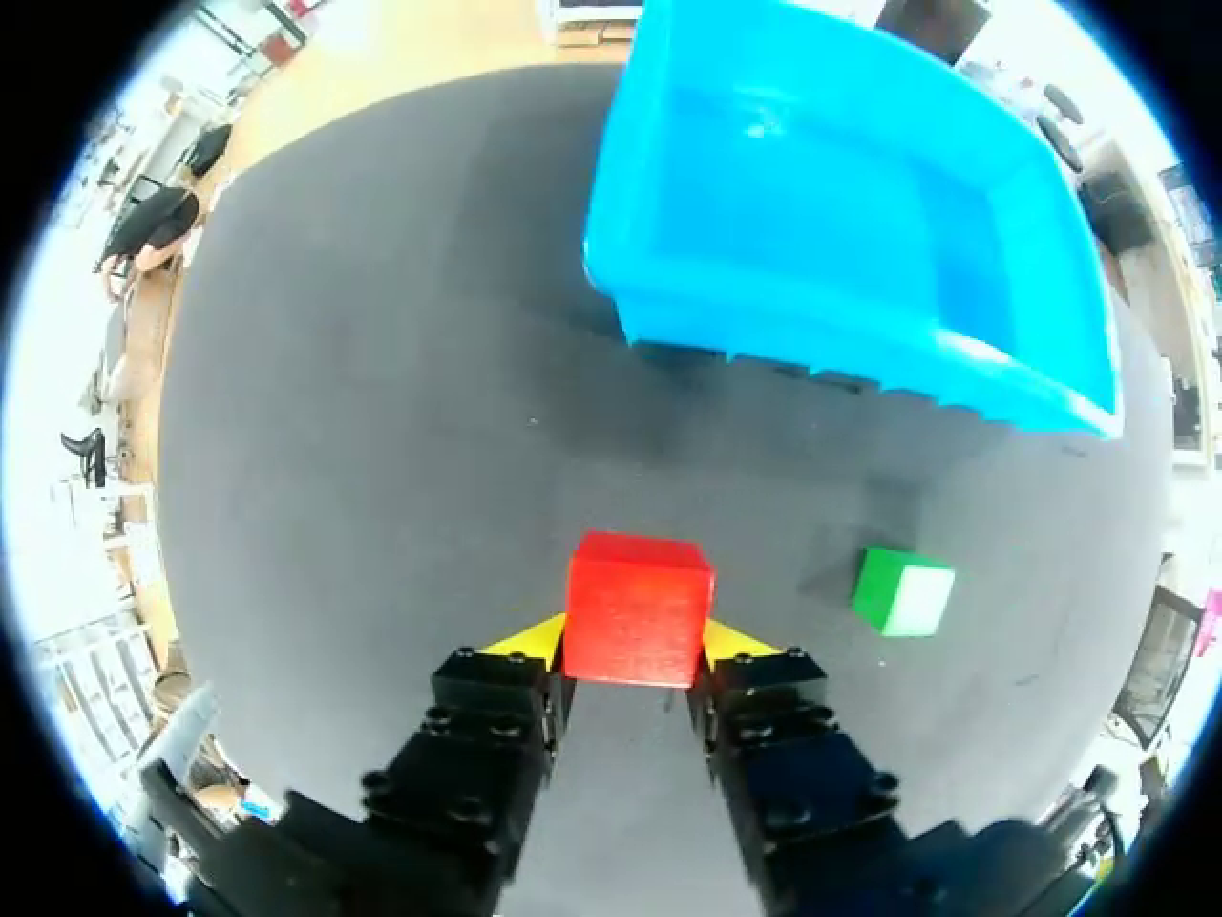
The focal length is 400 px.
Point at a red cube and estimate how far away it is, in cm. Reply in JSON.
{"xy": [638, 602], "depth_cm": 8.3}
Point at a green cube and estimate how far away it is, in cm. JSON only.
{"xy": [902, 593], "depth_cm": 11.6}
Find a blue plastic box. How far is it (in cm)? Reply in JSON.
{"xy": [816, 201], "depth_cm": 13.4}
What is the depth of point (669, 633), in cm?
8.3
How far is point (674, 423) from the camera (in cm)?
14.7
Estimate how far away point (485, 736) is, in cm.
6.1
